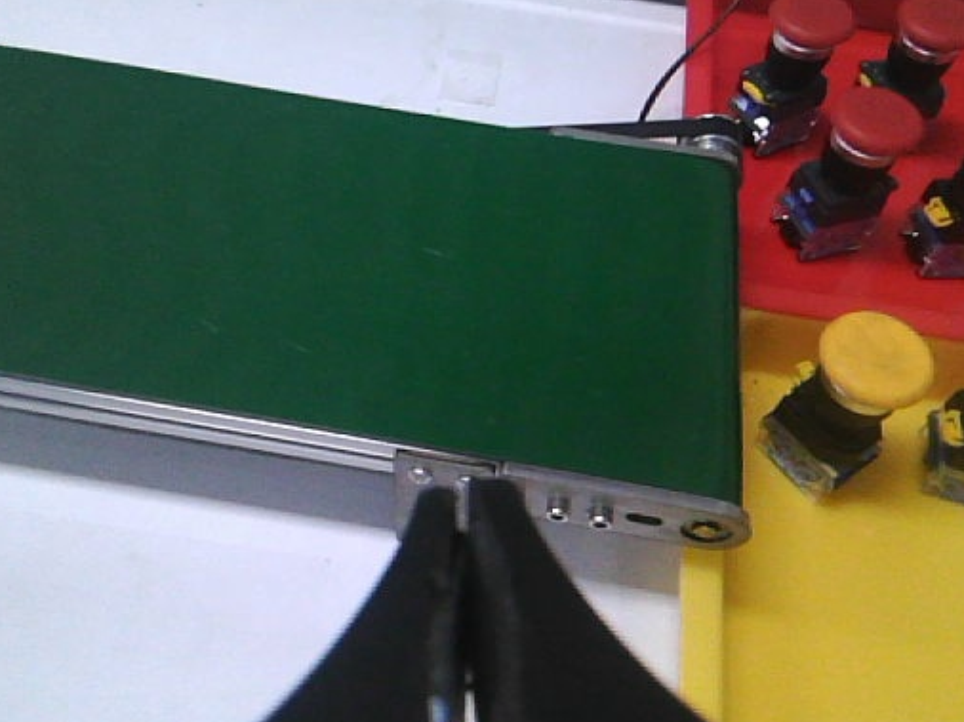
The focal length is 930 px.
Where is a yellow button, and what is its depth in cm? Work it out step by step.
Pixel: (877, 362)
Edges: (822, 361), (932, 361)
Size in pixels = 932 - 822 = 110 px
Real size ≈ 3.6 cm
Distance from the camera = focal length · real size / size in pixels = 930 · 3.6 / 110 = 30.4 cm
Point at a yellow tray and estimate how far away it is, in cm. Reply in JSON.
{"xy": [886, 633], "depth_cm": 33.5}
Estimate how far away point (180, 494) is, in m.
0.358
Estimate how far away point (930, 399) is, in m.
0.389
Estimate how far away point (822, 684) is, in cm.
32.3
